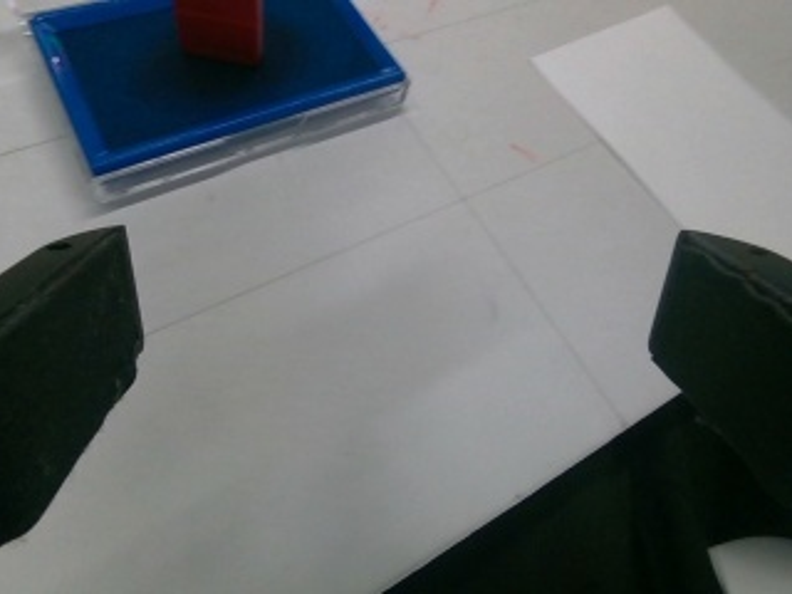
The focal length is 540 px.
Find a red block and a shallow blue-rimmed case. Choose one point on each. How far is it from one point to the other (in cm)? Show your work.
Red block: at (219, 23), depth ≈ 20.5 cm
Shallow blue-rimmed case: at (179, 115), depth ≈ 20.4 cm
Offset in the image plane ≈ 3.9 cm
Depth offset = 20.5 - 20.4 = 0.1 cm
Distance = √(offset in the image plane² + depth offset²) = √(3.9² + 0.1²) = 3.9 cm
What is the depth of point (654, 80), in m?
0.27
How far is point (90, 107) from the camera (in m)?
0.20
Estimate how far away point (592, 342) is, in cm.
20.3
